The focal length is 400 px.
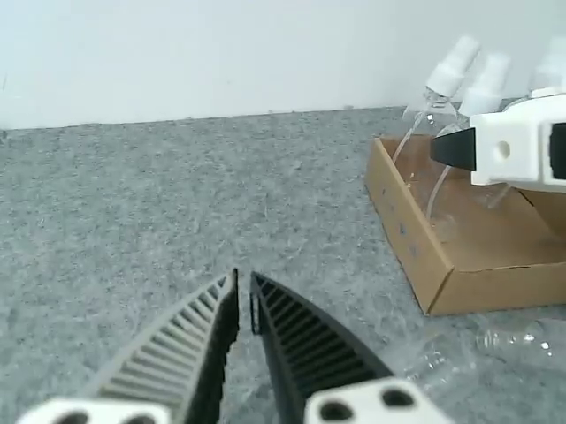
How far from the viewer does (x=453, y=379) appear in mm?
240

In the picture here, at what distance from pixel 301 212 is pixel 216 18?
23.4 cm

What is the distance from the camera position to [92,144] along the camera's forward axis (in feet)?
1.321

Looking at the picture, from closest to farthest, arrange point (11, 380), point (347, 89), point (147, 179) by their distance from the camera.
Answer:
point (11, 380) < point (147, 179) < point (347, 89)

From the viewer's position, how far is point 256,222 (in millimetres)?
334

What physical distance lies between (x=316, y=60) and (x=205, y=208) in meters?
0.246

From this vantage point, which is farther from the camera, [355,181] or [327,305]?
[355,181]

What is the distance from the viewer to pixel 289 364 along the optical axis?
0.303 feet

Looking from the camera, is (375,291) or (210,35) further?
(210,35)

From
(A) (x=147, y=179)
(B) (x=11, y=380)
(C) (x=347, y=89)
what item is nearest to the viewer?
(B) (x=11, y=380)

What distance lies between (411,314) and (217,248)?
15.0 cm

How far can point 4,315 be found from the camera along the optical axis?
10.11 inches

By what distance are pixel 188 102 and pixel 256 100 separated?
0.270 ft

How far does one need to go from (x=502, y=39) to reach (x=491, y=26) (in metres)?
0.030

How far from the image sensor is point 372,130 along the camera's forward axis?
44.8 cm

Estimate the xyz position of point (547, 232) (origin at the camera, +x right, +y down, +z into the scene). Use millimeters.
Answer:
(228, 15, 344)

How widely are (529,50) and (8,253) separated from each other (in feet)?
2.068

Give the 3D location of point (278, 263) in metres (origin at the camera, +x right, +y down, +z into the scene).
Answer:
(-0.003, 0.037, 0.300)

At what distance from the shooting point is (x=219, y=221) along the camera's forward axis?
1.093 feet

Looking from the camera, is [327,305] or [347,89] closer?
[327,305]

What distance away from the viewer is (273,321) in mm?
109

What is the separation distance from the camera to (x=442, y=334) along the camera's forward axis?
264mm

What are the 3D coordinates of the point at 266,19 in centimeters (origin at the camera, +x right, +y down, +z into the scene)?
(-1.7, -21.1, 43.2)
